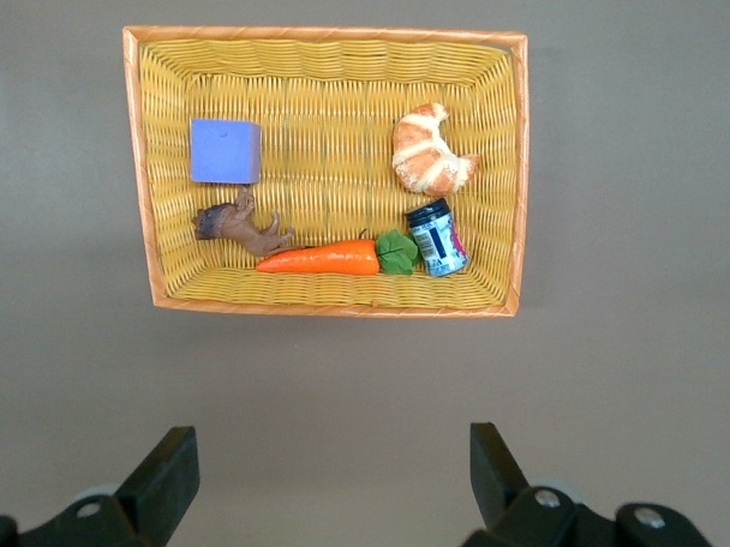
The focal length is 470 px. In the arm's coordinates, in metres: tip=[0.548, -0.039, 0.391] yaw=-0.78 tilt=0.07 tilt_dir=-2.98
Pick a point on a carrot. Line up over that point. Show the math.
Carrot: pixel (346, 257)
Going straight down, the gripper lands at: (367, 261)
Error right in the image ≈ -0.023 m
Error up in the image ≈ 0.004 m
Image right, in the arm's axes = (cos(yaw), sin(yaw)) = (cos(-0.78), sin(-0.78)) = (0.711, -0.703)
Image up, in the arm's axes = (-sin(yaw), cos(yaw)) = (0.703, 0.711)
Move = error right * image right + error up * image up = -0.023 * (0.711, -0.703) + 0.004 * (0.703, 0.711) = (-0.014, 0.019) m
Goal = tip + move = (0.548, -0.039) + (-0.014, 0.019) = (0.534, -0.020) m
Length of the move = sqrt((-0.014)^2 + 0.019^2) = 0.024 m
Lined up to begin with (within 0.02 m)? 0.024 >= 0.02, so no
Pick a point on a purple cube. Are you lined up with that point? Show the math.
Purple cube: pixel (223, 145)
Going straight down, the gripper lands at: (367, 261)
Error right in the image ≈ -0.141 m
Error up in the image ≈ 0.124 m
Image right, in the arm's axes = (cos(yaw), sin(yaw)) = (cos(-0.78), sin(-0.78)) = (0.711, -0.703)
Image up, in the arm's axes = (-sin(yaw), cos(yaw)) = (0.703, 0.711)
Move = error right * image right + error up * image up = -0.141 * (0.711, -0.703) + 0.124 * (0.703, 0.711) = (-0.013, 0.187) m
Goal = tip + move = (0.548, -0.039) + (-0.013, 0.187) = (0.535, 0.148) m
Length of the move = sqrt((-0.013)^2 + 0.187^2) = 0.187 m
Lined up (within 0.02 m)? 0.187 >= 0.02, so no
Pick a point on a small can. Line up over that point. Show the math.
Small can: pixel (431, 223)
Going straight down, the gripper lands at: (367, 261)
Error right in the image ≈ 0.070 m
Error up in the image ≈ 0.041 m
Image right, in the arm's axes = (cos(yaw), sin(yaw)) = (cos(-0.78), sin(-0.78)) = (0.711, -0.703)
Image up, in the arm's axes = (-sin(yaw), cos(yaw)) = (0.703, 0.711)
Move = error right * image right + error up * image up = 0.070 * (0.711, -0.703) + 0.041 * (0.703, 0.711) = (0.079, -0.020) m
Goal = tip + move = (0.548, -0.039) + (0.079, -0.020) = (0.627, -0.059) m
Length of the move = sqrt(0.079^2 + (-0.020)^2) = 0.081 m
Lined up to begin with (within 0.02 m)? 0.081 >= 0.02, so no
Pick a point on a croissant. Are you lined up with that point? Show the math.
Croissant: pixel (426, 167)
Going straight down, the gripper lands at: (367, 261)
Error right in the image ≈ 0.064 m
Error up in the image ≈ 0.100 m
Image right, in the arm's axes = (cos(yaw), sin(yaw)) = (cos(-0.78), sin(-0.78)) = (0.711, -0.703)
Image up, in the arm's axes = (-sin(yaw), cos(yaw)) = (0.703, 0.711)
Move = error right * image right + error up * image up = 0.064 * (0.711, -0.703) + 0.100 * (0.703, 0.711) = (0.116, 0.026) m
Goal = tip + move = (0.548, -0.039) + (0.116, 0.026) = (0.664, -0.013) m
Length of the move = sqrt(0.116^2 + 0.026^2) = 0.119 m
Lined up (within 0.02 m)? 0.119 >= 0.02, so no
